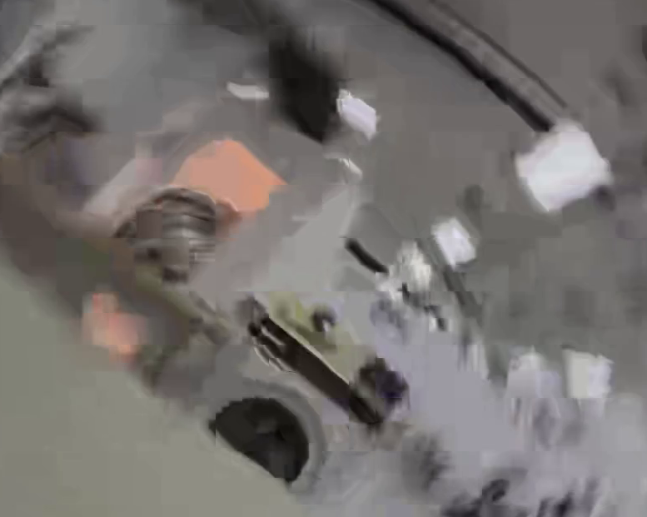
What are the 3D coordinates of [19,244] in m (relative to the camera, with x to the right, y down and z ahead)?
(-0.761, -0.080, 1.054)

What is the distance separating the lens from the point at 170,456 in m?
0.73

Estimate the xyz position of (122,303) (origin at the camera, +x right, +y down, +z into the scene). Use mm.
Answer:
(-535, 102, 1195)

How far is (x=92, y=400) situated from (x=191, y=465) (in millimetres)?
212

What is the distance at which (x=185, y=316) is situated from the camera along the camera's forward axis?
1.26m

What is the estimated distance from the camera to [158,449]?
723 millimetres

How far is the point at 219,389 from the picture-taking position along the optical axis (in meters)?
1.50

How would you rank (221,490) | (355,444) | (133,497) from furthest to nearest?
(355,444), (221,490), (133,497)

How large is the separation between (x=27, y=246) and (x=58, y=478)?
80.9 centimetres

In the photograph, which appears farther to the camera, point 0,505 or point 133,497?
point 133,497

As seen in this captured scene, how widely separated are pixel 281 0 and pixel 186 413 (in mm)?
6696

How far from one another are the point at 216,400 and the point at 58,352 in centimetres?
75.3

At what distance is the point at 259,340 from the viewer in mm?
1527

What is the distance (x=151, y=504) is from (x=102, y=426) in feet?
0.61

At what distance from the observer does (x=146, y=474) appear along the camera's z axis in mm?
614

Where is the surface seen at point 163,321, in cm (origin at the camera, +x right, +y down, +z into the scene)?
(-43.9, 16.3, 124.9)

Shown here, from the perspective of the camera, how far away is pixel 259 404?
151.4 cm

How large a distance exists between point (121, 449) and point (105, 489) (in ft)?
0.45

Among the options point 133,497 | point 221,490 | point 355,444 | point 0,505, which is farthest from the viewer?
point 355,444

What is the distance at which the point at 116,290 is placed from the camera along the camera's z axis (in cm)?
117.5

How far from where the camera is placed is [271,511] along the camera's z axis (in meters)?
0.78
